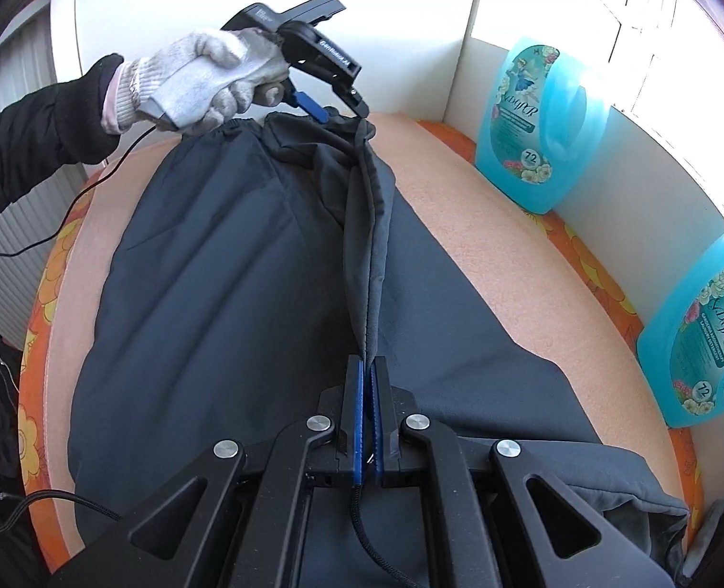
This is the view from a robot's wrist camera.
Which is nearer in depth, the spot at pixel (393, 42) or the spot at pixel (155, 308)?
The spot at pixel (155, 308).
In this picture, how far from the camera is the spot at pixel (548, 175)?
About 28 centimeters.
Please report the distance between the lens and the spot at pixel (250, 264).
About 20 centimeters.
